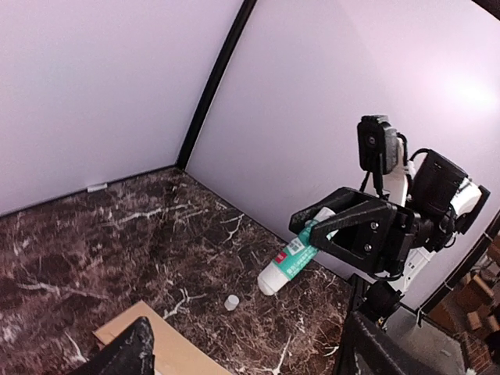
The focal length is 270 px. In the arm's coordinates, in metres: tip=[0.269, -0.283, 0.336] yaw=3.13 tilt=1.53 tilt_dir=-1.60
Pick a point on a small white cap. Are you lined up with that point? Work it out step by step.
Small white cap: at (231, 302)
Where the gripper would land if it went straight down: below the picture
Offset right in the picture ≈ 0.109 m
Offset up in the picture ≈ 0.281 m
Picture right, in the arm's axes = (cos(yaw), sin(yaw)) = (cos(3.13), sin(3.13)) = (-1.000, 0.012)
Picture up, in the arm's axes = (-sin(yaw), cos(yaw)) = (-0.012, -1.000)
Move = offset right × picture right + offset up × picture up = 0.109 × (-1.000, 0.012) + 0.281 × (-0.012, -1.000) = (-0.112, -0.280) m
New position = tip + move = (0.269, -0.283) + (-0.112, -0.280) = (0.157, -0.563) m
Distance to move = √((-0.112)² + (-0.280)²) = 0.302 m
Lined up (within 0.02 m)? 0.302 ≥ 0.02, so no
